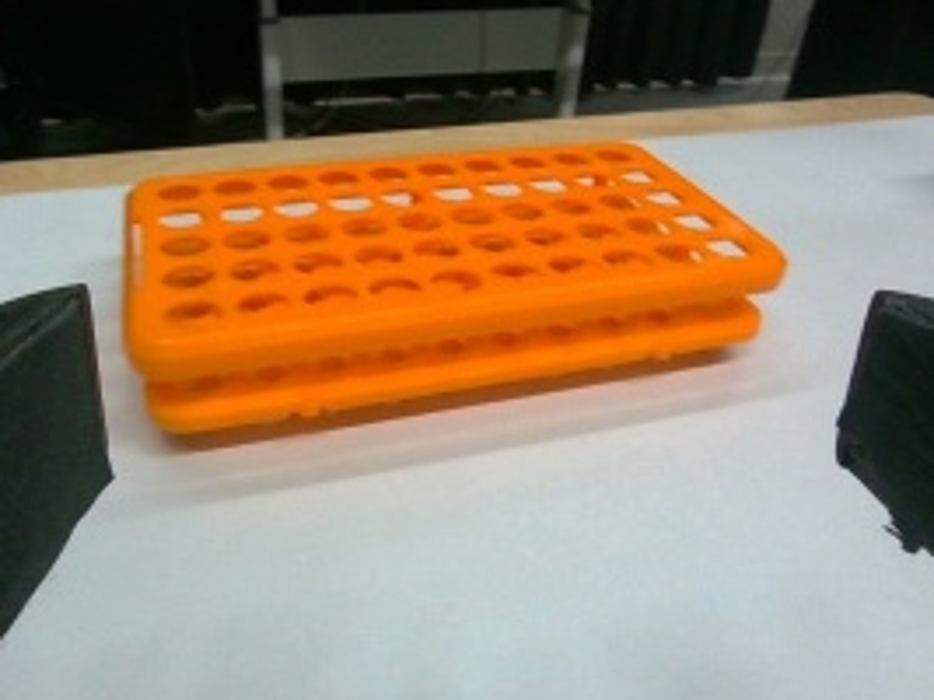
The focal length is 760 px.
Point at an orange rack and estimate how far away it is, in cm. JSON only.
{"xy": [425, 271], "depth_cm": 27.3}
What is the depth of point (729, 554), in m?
0.23
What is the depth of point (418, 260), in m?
0.28
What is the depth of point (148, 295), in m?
0.25
